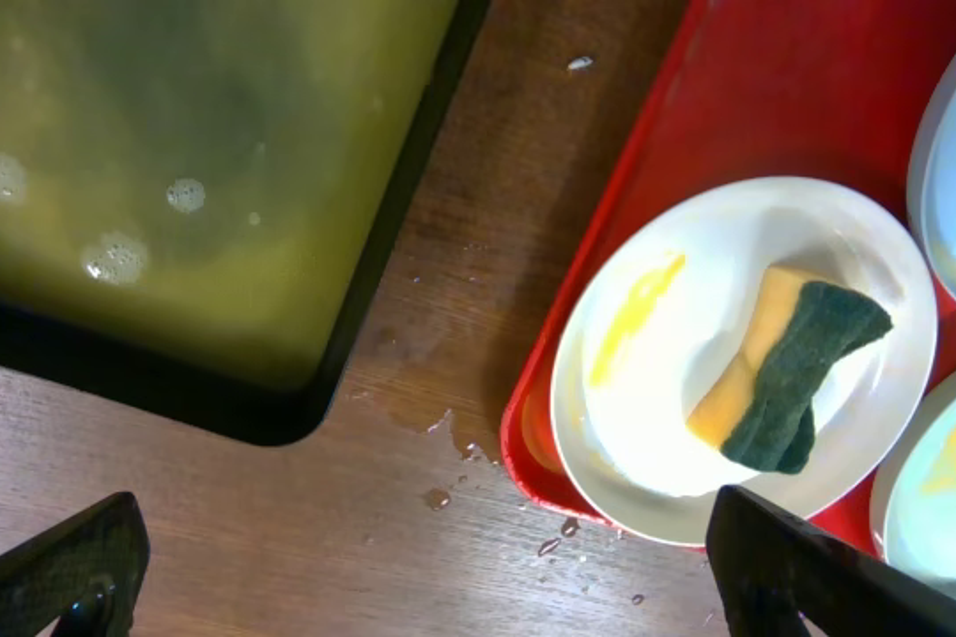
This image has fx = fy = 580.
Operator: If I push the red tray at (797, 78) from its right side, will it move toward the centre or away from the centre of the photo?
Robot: Toward the centre.
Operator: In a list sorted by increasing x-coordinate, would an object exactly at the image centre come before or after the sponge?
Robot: Before.
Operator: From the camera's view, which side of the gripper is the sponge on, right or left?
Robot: Right.
